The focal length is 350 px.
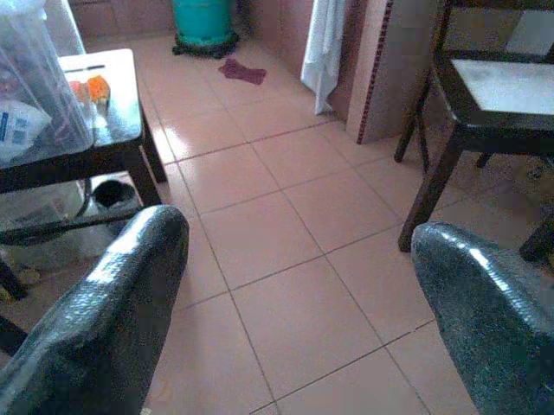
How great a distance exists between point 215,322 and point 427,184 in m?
0.577

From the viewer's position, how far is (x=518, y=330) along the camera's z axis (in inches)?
2.42

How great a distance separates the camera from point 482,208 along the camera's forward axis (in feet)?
3.441

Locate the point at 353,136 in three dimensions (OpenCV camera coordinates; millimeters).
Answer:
(265, -251, 1253)

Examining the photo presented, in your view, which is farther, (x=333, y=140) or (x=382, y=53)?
(x=333, y=140)

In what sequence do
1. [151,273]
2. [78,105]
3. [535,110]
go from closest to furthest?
[151,273], [78,105], [535,110]

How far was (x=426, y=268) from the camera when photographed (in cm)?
9.6

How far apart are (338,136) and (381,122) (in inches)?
6.15

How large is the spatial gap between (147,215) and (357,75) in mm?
1165

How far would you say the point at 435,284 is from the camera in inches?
3.57

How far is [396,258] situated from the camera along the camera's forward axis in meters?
0.929

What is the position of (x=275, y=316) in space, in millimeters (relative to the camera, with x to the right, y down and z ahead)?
(-8, 259, 824)

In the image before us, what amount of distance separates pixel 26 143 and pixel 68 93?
0.334 feet

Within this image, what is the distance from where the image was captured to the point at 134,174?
25.74 inches

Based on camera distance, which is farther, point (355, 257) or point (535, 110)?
point (355, 257)

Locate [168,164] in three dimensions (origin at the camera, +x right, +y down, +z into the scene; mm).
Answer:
(-365, -138, 1162)

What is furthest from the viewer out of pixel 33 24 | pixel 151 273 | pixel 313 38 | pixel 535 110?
pixel 313 38

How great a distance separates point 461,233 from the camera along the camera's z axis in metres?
0.086

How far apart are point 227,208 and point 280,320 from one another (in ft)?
1.216

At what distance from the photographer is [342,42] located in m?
1.171

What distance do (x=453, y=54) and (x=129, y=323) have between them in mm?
1006

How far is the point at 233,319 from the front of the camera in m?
0.818
